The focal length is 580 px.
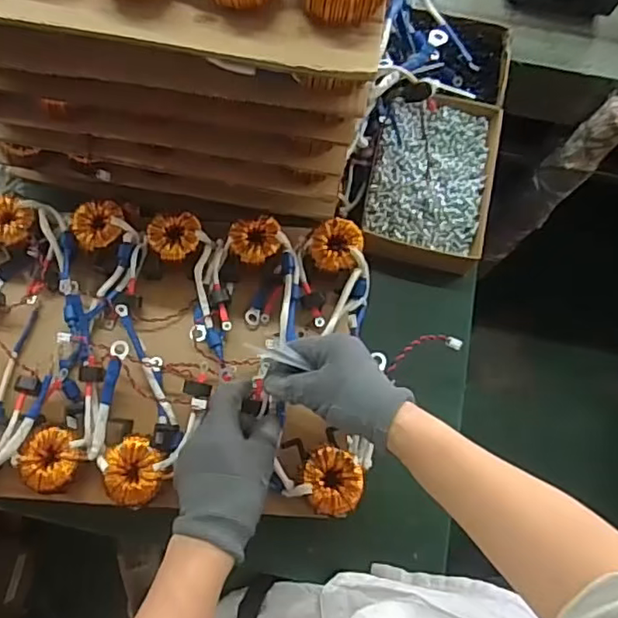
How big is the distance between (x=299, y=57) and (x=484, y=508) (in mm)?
355

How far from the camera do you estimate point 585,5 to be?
2.669 feet

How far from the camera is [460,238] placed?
0.677 metres

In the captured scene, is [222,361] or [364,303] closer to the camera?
[222,361]

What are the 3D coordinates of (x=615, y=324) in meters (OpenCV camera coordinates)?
(0.712, 0.036, 1.448)

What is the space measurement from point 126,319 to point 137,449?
0.429 feet

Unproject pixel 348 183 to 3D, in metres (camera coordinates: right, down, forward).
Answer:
(0.041, -0.148, 0.687)

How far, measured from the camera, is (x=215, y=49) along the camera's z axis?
1.407 feet

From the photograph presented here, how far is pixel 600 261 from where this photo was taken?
4.682 ft

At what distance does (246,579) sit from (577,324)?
43.69 inches

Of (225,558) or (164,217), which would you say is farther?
(164,217)

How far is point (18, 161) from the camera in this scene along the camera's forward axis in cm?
61.9

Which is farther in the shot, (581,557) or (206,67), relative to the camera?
(206,67)

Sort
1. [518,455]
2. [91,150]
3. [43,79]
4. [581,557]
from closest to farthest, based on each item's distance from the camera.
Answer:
[581,557] → [43,79] → [91,150] → [518,455]

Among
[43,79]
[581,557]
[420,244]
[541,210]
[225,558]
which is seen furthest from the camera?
[541,210]

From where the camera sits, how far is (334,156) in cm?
57.1

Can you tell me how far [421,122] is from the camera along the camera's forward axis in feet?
2.323

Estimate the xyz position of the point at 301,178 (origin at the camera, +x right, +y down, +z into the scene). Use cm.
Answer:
(-1.2, -13.4, 59.3)

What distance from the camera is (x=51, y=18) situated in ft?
1.380

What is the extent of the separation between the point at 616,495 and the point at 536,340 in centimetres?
40.2

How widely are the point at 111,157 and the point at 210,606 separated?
1.456 ft

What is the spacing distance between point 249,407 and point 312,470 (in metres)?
0.087

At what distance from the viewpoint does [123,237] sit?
0.592m
